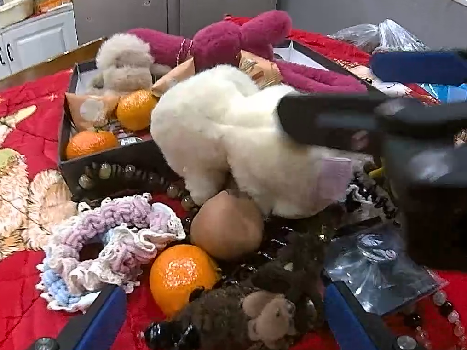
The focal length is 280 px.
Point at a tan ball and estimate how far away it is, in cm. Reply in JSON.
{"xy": [228, 226], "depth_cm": 13.3}
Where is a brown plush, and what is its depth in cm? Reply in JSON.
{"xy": [233, 318], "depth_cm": 9.6}
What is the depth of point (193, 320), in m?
0.09
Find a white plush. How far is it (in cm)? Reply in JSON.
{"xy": [228, 134], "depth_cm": 12.9}
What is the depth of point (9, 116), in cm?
27.5
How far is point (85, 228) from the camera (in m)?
0.15
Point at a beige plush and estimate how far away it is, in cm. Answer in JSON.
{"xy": [124, 65], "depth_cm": 22.8}
